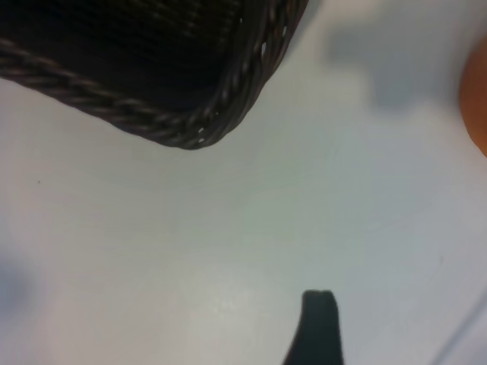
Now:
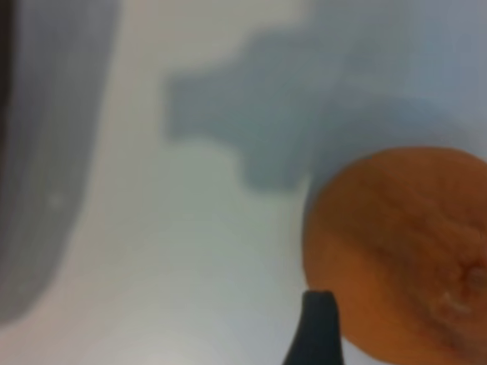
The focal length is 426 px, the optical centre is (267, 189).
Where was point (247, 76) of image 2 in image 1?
out of view
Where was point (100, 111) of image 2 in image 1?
out of view
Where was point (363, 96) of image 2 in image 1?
out of view
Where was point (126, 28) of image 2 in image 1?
out of view
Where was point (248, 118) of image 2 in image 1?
out of view
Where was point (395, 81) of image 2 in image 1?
out of view
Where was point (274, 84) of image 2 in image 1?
out of view
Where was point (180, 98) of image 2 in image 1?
out of view
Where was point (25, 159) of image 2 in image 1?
out of view
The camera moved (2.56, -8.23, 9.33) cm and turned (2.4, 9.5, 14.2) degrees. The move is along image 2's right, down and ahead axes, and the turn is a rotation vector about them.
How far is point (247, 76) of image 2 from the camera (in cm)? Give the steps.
Same point in image 1: out of view, so can't triangulate
Estimated depth ≈ 14.2 cm
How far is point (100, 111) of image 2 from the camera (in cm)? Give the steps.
Same point in image 1: out of view, so can't triangulate
Estimated depth ≈ 13.7 cm
